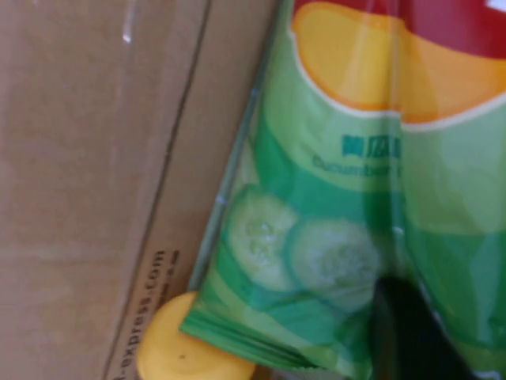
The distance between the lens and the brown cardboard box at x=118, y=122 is 164 millimetres.
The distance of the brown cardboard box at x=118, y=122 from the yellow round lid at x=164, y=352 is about 89 millimetres.
